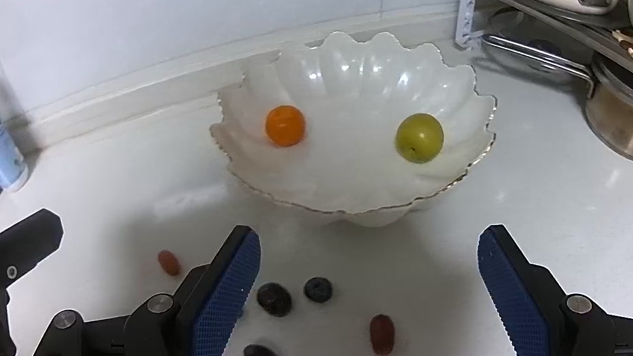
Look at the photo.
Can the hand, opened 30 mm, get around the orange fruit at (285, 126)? nope
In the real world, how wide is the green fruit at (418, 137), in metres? 0.05 m
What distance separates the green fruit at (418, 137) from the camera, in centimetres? 36 cm
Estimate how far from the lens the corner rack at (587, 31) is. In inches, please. 14 in
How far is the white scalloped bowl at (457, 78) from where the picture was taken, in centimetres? 41 cm
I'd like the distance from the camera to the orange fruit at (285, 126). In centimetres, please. 37 cm
